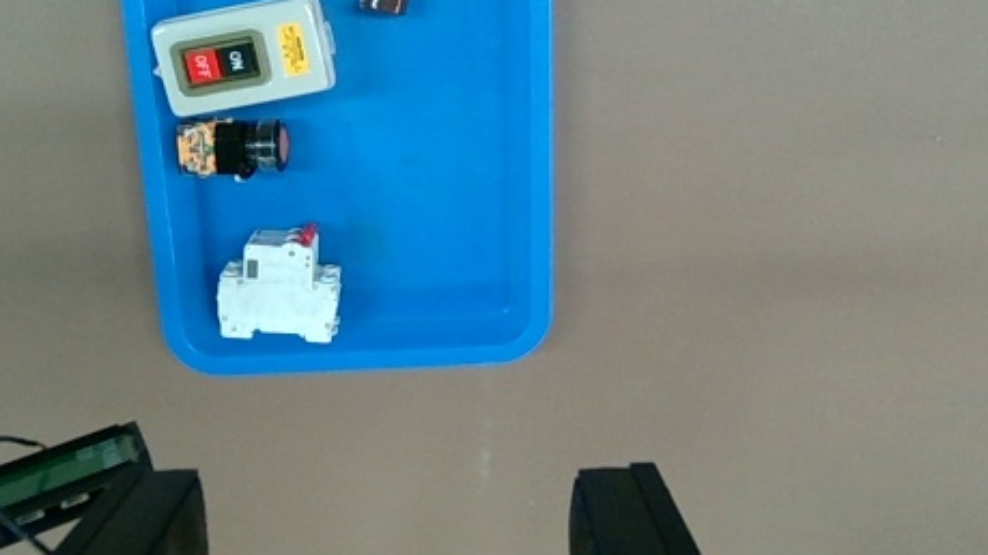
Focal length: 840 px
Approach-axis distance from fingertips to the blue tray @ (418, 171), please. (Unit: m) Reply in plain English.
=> Depth-wise, along the approach, the blue tray lies in front of the fingers by 0.410 metres.
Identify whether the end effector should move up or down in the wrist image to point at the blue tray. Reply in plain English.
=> Going by the hand-eye camera, the hand must shift toward the blue tray up.
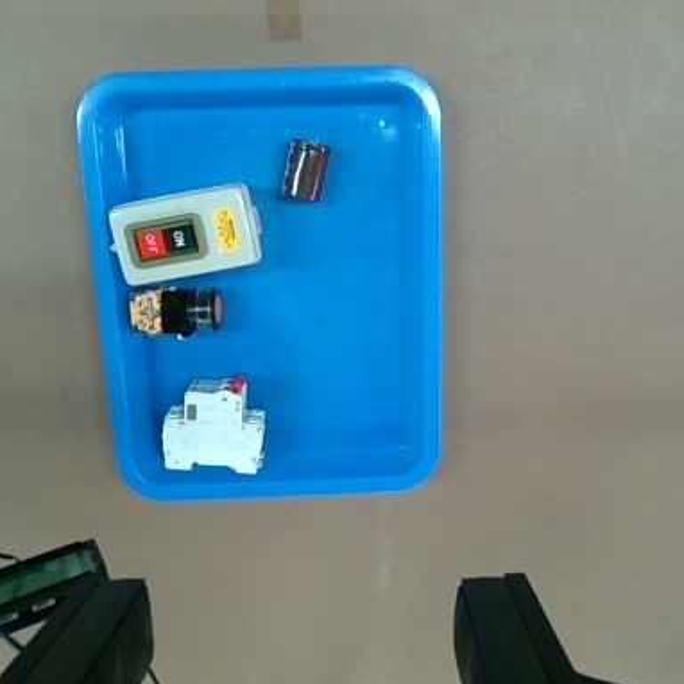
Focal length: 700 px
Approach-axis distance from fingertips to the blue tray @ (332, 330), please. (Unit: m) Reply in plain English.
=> Depth-wise, along the approach, the blue tray lies in front of the fingers by 0.411 metres.
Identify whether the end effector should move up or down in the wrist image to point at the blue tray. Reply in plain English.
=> Going by the hand-eye camera, the hand must shift toward the blue tray up.
